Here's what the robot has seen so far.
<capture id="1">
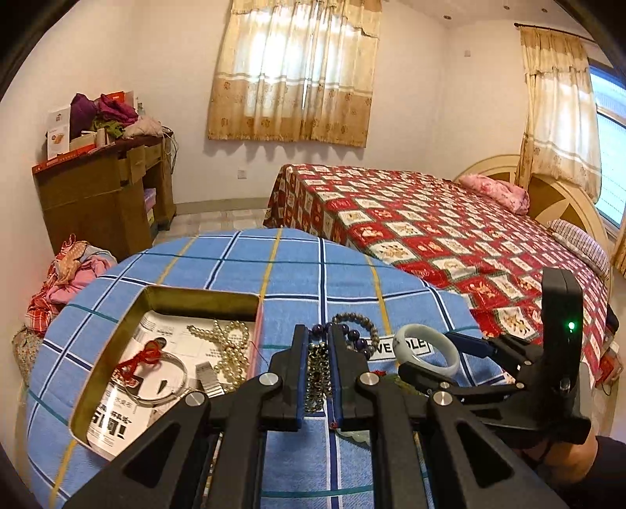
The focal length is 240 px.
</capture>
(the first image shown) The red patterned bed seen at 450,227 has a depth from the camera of 0.67 metres.
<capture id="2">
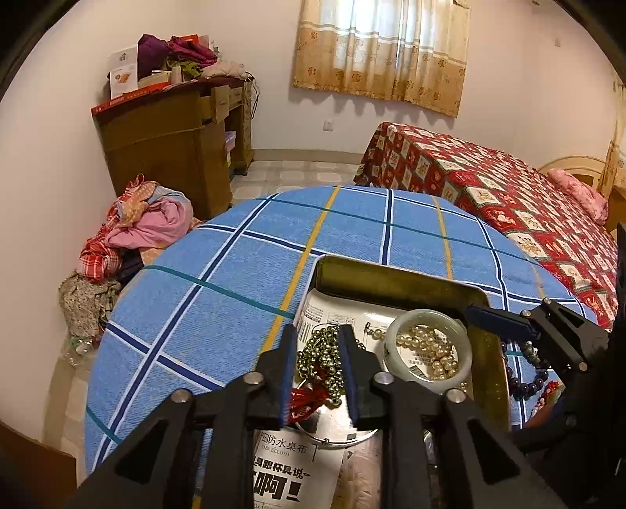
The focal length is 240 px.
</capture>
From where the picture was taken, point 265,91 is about 1.55 metres away.
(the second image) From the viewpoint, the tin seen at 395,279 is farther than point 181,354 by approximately 0.04 metres.
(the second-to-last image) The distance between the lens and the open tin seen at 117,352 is 0.17 metres.
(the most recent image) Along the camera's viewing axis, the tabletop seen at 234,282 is 0.20 metres out.
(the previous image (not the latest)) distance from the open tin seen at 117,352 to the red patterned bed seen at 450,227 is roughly 0.83 metres
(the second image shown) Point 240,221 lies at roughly 0.27 metres from the camera.
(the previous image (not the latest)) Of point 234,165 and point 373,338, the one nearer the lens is point 373,338.
